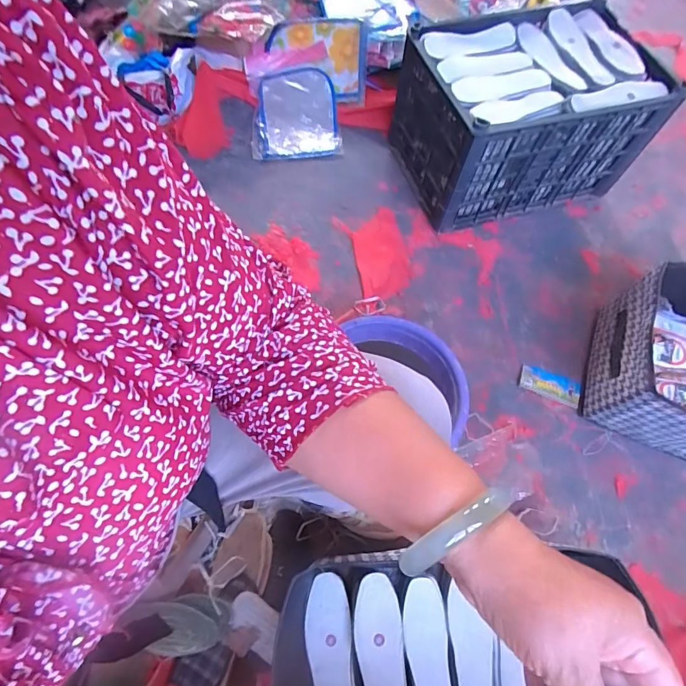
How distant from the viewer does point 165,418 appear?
0.240 m

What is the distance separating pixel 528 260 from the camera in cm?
104.6

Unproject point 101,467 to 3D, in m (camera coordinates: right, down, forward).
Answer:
(-0.124, 0.064, 0.212)

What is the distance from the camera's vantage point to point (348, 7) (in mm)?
1341

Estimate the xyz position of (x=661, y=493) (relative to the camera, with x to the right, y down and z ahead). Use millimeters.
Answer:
(604, 286, 807)

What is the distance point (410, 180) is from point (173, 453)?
1.007 meters

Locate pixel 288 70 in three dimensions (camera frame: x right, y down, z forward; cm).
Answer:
(-15.5, -76.3, 122.3)

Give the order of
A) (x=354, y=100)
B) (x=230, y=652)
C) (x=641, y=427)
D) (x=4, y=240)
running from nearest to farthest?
(x=4, y=240) < (x=230, y=652) < (x=641, y=427) < (x=354, y=100)

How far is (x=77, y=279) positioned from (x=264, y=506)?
2.128 feet

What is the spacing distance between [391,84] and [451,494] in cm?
128.4

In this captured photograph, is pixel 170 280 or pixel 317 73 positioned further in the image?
pixel 317 73

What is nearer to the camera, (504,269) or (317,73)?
(504,269)

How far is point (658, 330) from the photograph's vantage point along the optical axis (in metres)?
0.872

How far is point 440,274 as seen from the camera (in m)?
0.983

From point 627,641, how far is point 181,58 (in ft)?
4.840

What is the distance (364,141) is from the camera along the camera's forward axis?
118.3cm

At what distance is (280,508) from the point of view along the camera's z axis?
738 millimetres

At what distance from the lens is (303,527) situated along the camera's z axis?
69.9cm

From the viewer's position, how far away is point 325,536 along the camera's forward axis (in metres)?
0.717

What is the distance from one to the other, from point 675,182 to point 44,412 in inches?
58.57

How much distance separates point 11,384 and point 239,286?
12.5cm

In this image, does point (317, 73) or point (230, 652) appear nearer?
point (230, 652)

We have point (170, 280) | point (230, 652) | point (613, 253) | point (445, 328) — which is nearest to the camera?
point (170, 280)
